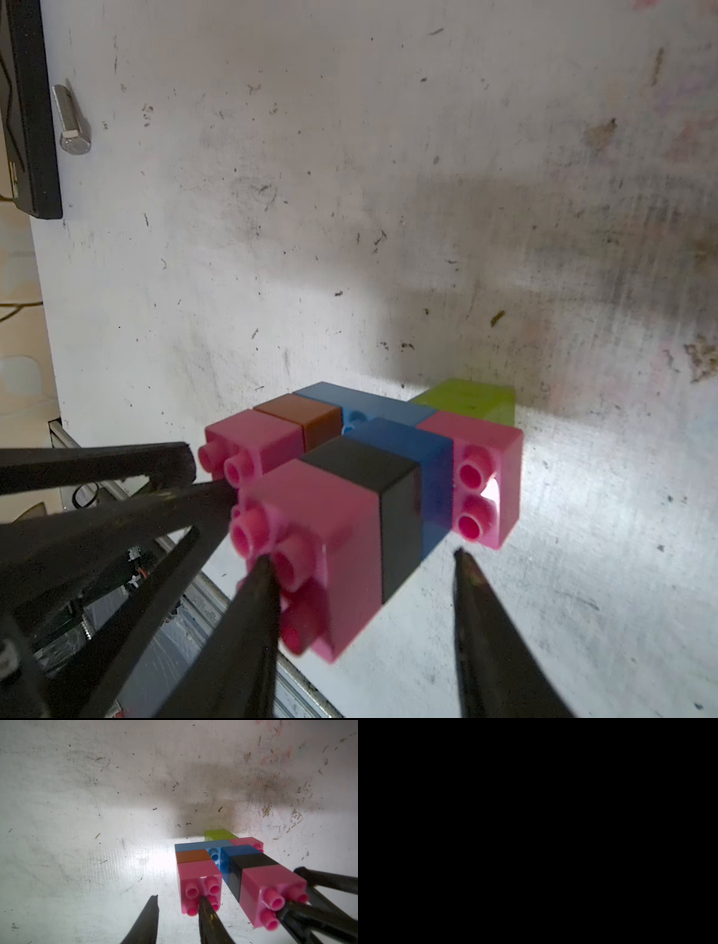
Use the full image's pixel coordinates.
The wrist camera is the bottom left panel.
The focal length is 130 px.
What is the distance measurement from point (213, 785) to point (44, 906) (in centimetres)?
30.4

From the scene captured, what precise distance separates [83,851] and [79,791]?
75 mm

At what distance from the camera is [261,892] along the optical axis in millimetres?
76

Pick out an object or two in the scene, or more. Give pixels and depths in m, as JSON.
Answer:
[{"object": "pink end brick", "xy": [199, 875], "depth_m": 0.090}]

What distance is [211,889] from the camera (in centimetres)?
9.1

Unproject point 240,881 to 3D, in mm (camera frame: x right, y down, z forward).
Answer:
(48, 35, 95)

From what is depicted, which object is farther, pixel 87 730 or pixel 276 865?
pixel 87 730

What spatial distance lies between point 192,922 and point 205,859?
0.597 ft

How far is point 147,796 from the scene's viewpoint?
0.163 m

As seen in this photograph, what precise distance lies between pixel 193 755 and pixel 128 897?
0.220 m

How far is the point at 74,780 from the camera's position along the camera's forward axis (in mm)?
150

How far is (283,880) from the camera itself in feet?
0.258

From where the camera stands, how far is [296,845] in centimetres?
20.7

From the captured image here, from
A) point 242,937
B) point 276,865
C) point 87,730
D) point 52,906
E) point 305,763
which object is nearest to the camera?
point 276,865

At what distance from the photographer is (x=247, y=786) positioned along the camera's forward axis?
0.566 ft

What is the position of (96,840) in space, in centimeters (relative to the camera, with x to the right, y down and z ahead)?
(-11.3, 1.0, 17.2)

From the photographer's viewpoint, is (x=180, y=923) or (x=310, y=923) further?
(x=180, y=923)

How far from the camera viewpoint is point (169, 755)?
6.00 inches
